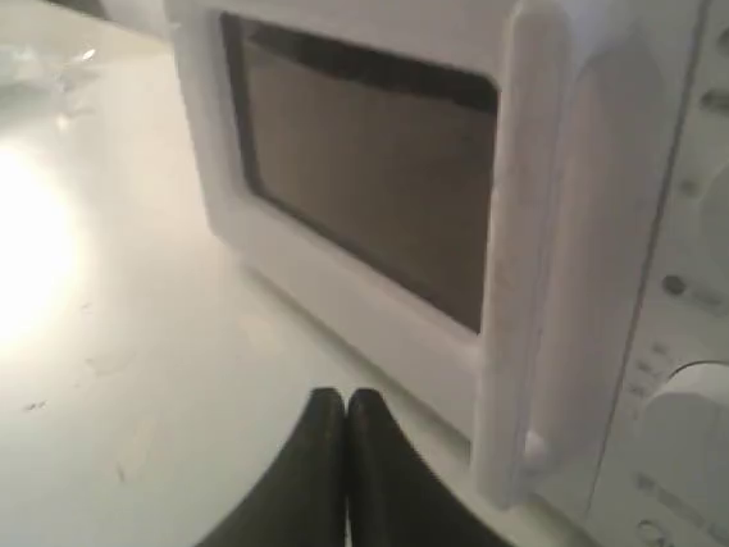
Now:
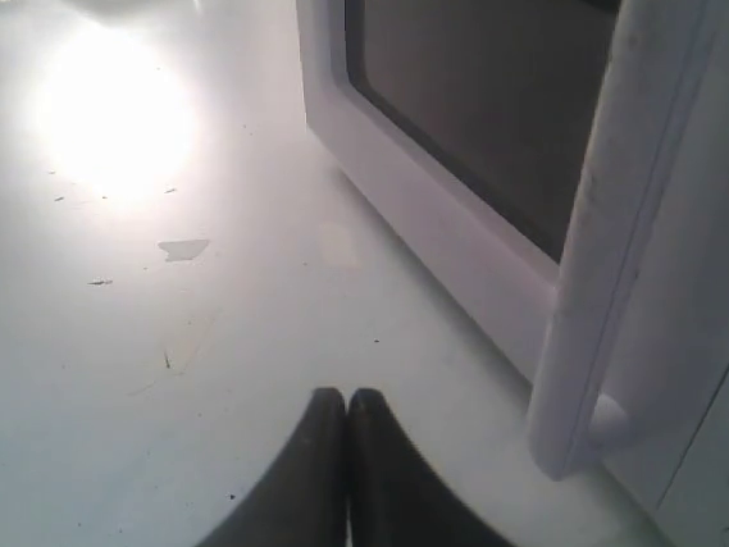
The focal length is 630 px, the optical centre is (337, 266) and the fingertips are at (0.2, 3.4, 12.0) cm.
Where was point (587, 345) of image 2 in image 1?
[514, 391]
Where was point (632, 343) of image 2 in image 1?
[543, 385]
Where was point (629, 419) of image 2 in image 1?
[550, 446]
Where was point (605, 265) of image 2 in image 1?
[519, 329]
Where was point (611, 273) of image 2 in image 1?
[524, 334]
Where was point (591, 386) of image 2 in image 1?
[522, 423]
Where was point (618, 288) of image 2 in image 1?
[530, 345]
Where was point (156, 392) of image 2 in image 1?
[118, 503]
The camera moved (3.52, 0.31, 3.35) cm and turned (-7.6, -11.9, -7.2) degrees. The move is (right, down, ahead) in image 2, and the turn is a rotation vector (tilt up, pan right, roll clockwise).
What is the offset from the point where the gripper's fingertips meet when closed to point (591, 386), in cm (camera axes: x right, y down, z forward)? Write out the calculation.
In image 1: (522, 423)
Lens distortion: small
Without the rotation = (522, 423) rotated by (7.6, 11.9, 7.2) degrees = (650, 377)
Parallax in x = 650 - 591 = 59 px
Pixels from centre = 650 - 337 = 313 px
Depth = (focal length × move right - pixels from centre × move ahead) / parallax = (630 × 3.52 - 313 × 3.35) / 59 = (2217.6 - 1048.55) / 59 = 1169.05 / 59 = 19.8 cm
Right of the camera = (x - centre x) × depth / focal length = (591 - 337) × 19.8 / 630 = 8.0 cm
Down from the camera = (y - centre y) × depth / focal length = (386 - 266) × 19.8 / 630 = 3.8 cm
Offset = (right, down, depth) - fingertips = (8.0, 3.8, 19.8) - (0.2, 3.4, 12.0) = (7.8, 0.4, 7.8) cm
Between the fingers? no
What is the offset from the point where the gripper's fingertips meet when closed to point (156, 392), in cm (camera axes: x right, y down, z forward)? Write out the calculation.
In image 1: (118, 503)
Lens distortion: small
Without the rotation = (118, 503) rotated by (7.6, 11.9, 7.2) degrees = (241, 384)
Parallax in x = 241 - 156 = 85 px
Pixels from centre = 241 - 337 = -96 px
Depth = (focal length × move right - pixels from centre × move ahead) / parallax = (630 × 3.52 - (-96) × 3.35) / 85 = (2217.6 - (-321.6)) / 85 = 2539.2 / 85 = 29.9 cm
Right of the camera = (x - centre x) × depth / focal length = (156 - 337) × 29.9 / 630 = -8.6 cm
Down from the camera = (y - centre y) × depth / focal length = (392 - 266) × 29.9 / 630 = 6.0 cm
Offset = (right, down, depth) - fingertips = (-8.6, 6.0, 29.9) - (0.2, 3.4, 12.0) = (-8.8, 2.6, 17.9) cm
Between the fingers? no
